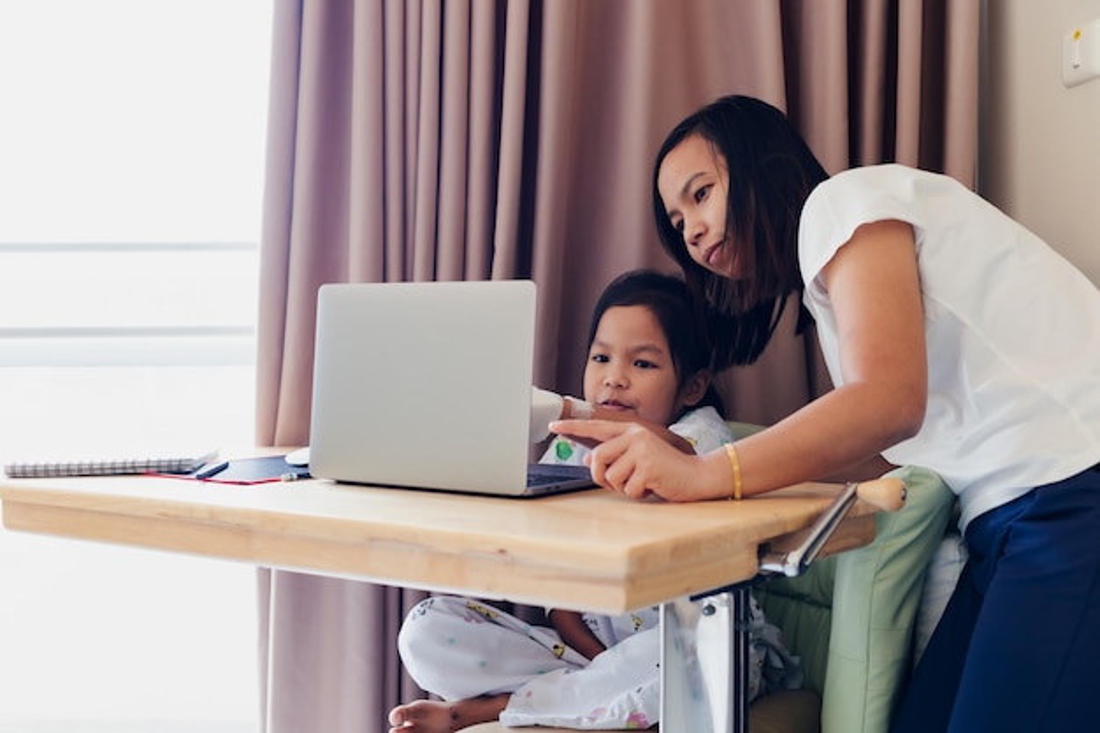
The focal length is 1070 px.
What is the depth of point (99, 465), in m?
1.15
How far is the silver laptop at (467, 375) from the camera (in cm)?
102.6
